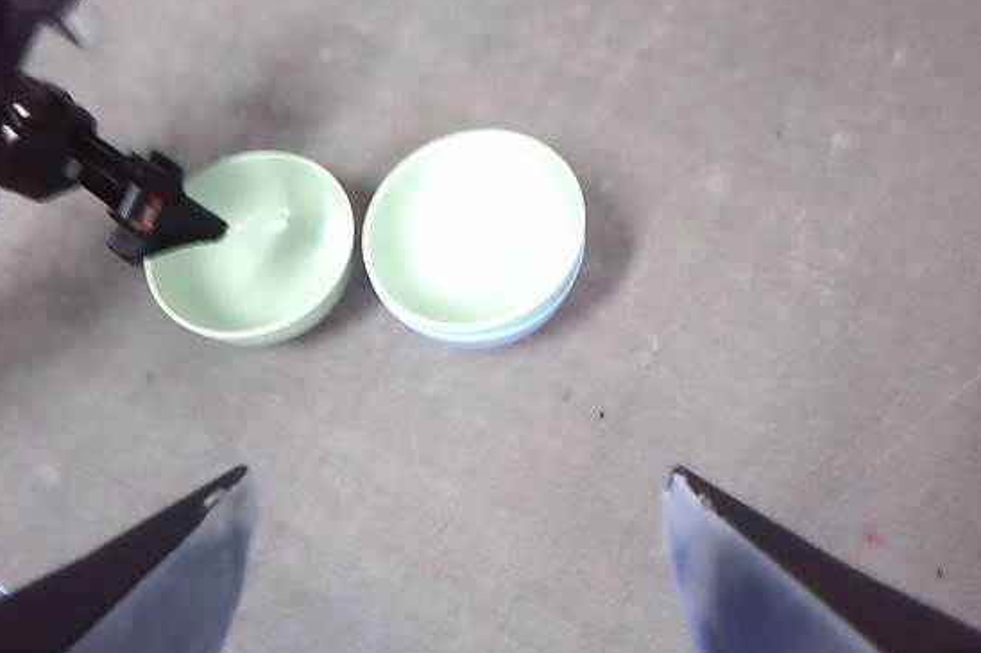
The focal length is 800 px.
Operator: How far ahead of the fingertips is the pale green bowl at pixel <262, 285>, measured along the gripper's pointing direction? Give it in metres. Answer in a sentence.
Robot: The axial distance from the jaws to the pale green bowl at pixel <262, 285> is 0.408 m.
Operator: Should you shift left or right to be lined up with the pale green bowl at pixel <262, 285>? Answer in a sentence.
Robot: Compared with the jaws, the pale green bowl at pixel <262, 285> is off to the left.
